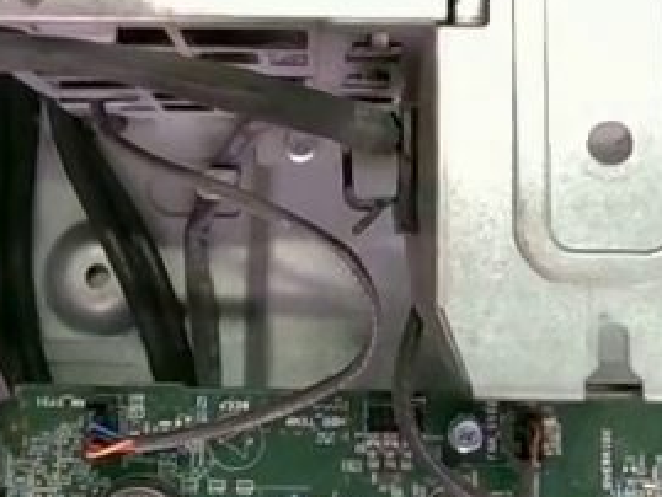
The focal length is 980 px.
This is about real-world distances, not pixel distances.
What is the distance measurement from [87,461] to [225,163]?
7.3 centimetres

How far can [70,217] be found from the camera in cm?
22.4

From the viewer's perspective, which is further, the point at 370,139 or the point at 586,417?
the point at 586,417

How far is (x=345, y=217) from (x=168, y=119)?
0.047 metres

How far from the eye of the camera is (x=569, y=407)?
0.221 metres

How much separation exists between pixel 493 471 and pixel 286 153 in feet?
0.279

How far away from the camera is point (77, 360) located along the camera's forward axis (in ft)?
0.733

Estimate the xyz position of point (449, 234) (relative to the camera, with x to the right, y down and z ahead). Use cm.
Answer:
(1.6, -0.2, 13.6)

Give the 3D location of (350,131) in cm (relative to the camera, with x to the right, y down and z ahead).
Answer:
(0.3, -1.6, 13.2)

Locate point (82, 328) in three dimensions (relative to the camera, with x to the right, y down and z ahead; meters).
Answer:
(-0.057, 0.018, 0.225)

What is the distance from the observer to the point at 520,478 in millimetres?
219

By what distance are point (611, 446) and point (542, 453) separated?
0.016 m

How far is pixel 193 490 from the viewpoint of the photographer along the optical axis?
216mm

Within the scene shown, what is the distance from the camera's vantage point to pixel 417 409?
0.215m

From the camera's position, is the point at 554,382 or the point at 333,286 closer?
the point at 554,382

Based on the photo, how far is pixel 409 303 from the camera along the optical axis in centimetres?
22.8

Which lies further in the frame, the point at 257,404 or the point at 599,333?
the point at 257,404

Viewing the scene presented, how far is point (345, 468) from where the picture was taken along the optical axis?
0.714 ft

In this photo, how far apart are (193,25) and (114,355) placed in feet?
0.360

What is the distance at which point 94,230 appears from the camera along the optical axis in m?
0.219
